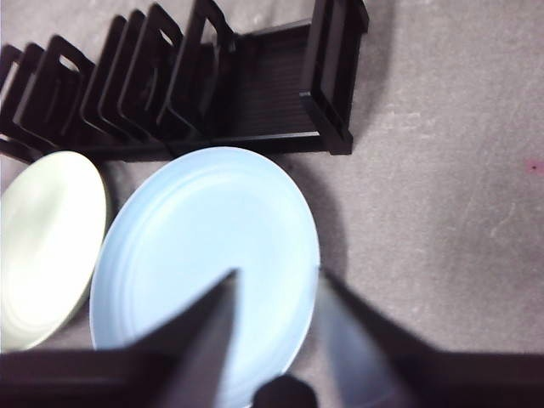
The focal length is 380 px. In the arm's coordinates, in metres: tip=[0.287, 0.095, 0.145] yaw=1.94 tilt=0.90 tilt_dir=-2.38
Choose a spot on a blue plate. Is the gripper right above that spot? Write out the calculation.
Blue plate: at (205, 246)
Where the gripper would land: (374, 338)
Gap right in the image ~ -0.132 m
Gap up in the image ~ 0.076 m
Image right, in the arm's axes = (cos(yaw), sin(yaw)) = (cos(1.94), sin(1.94)) = (-0.361, 0.933)
Image up, in the arm's axes = (-sin(yaw), cos(yaw)) = (-0.933, -0.361)
Move = gap right * image right + gap up * image up = -0.132 * (-0.361, 0.933) + 0.076 * (-0.933, -0.361) = (-0.023, -0.151) m
Goal = tip + move = (0.287, 0.095) + (-0.023, -0.151) = (0.264, -0.056) m
Distance to move = sqrt((-0.023)**2 + (-0.151)**2) = 0.153 m
Lined up (within 0.02 m)? 0.153 >= 0.02, so no
